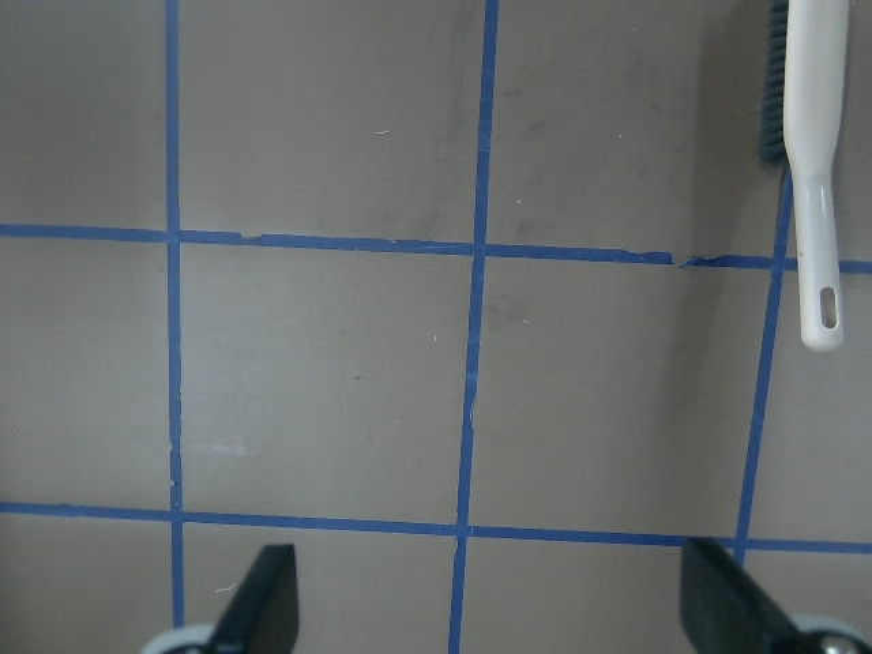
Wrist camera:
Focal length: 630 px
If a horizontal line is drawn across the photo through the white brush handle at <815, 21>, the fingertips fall below it.
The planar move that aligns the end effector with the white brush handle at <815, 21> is 23.7 cm right and 23.5 cm up.
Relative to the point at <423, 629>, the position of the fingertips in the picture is higher.
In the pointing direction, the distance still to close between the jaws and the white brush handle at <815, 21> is 28.8 cm.
